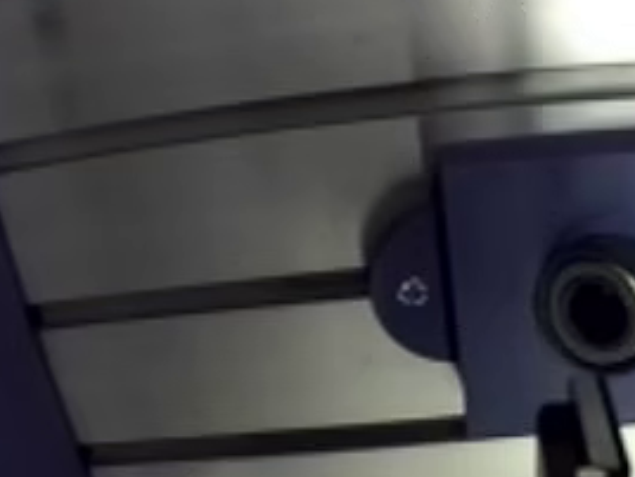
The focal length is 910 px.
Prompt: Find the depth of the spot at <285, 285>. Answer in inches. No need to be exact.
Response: 10 in

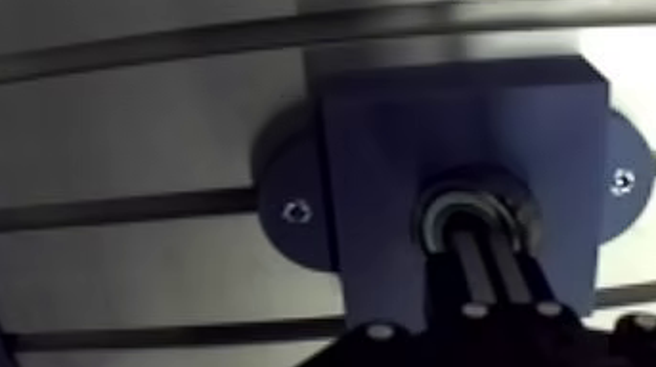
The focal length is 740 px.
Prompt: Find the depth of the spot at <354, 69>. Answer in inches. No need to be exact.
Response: 8 in

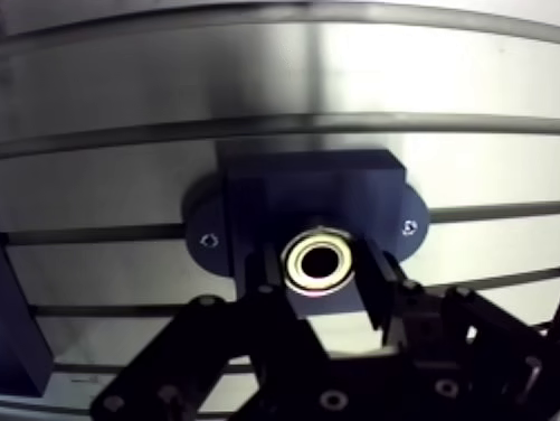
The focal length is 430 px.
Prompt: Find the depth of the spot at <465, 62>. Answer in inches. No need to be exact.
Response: 7 in

